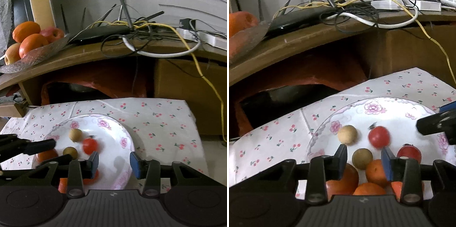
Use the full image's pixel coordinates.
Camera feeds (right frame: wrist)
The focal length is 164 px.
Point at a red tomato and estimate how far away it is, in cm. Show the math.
Pixel: (379, 137)
Opposite edges: (369, 142), (389, 133)
Apparent size = √((389 − 369)² + (142 − 133)²) = 22 px
True size ≈ 2.9 cm
Depth = focal length × true size / apparent size = 164 × 2.9 / 22 = 21.6 cm
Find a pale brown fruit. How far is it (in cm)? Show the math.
Pixel: (347, 135)
Opposite edges: (337, 135), (358, 135)
Apparent size = 358 − 337 = 21 px
True size ≈ 2.8 cm
Depth = focal length × true size / apparent size = 164 × 2.8 / 21 = 21.9 cm
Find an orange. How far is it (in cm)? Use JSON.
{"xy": [376, 173], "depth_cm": 16.0}
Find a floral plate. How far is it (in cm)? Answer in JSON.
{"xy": [408, 111], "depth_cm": 23.2}
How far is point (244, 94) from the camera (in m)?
0.286
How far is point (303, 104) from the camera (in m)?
0.378
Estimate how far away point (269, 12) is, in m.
0.463
